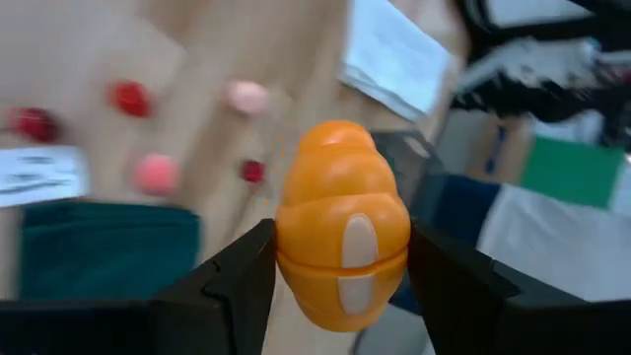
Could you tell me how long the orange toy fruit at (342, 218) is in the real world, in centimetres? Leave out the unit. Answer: 6.7
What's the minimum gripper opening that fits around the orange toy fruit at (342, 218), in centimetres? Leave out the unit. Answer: 4.0
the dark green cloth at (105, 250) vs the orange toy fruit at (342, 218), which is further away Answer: dark green cloth
